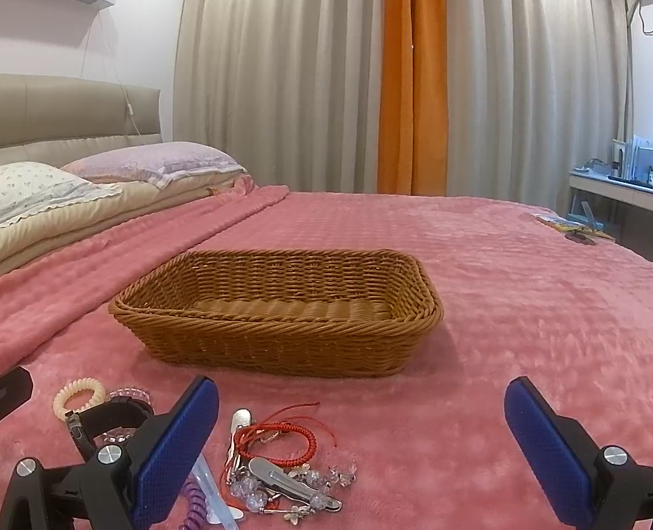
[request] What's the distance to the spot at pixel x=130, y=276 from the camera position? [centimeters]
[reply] 48.1
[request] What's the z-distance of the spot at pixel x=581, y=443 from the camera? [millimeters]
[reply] 59
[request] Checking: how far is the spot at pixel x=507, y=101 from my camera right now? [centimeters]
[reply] 177.0
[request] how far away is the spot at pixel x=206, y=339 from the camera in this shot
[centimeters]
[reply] 26.3
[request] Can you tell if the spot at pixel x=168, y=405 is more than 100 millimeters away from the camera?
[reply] yes
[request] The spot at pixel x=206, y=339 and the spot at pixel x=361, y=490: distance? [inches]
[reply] 6.5
